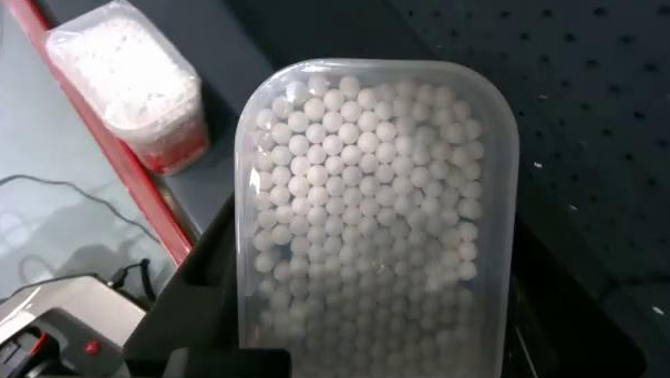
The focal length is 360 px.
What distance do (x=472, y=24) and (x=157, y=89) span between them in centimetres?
27.2

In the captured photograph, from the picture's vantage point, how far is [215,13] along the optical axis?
13.51 inches

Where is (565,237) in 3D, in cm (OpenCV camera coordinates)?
(22.6, 4.8, 35.9)

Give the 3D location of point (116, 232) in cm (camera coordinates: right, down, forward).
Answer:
(-66.4, 13.2, 109.6)

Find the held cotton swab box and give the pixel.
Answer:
[371,214]

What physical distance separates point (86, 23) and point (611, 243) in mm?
457

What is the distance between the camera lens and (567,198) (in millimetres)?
354

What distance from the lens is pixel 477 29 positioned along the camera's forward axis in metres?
0.33

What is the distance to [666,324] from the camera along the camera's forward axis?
343mm

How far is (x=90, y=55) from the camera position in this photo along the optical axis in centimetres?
22.2

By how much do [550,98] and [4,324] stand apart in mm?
1101

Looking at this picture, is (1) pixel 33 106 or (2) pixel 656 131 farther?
(1) pixel 33 106

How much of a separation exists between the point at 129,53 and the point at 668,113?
0.36 meters

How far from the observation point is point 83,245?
1.07 metres

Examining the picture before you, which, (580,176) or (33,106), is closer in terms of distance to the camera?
(580,176)

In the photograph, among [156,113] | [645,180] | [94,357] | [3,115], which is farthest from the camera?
[3,115]

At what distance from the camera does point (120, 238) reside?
109.2 cm

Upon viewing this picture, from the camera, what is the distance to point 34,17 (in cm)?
30.2
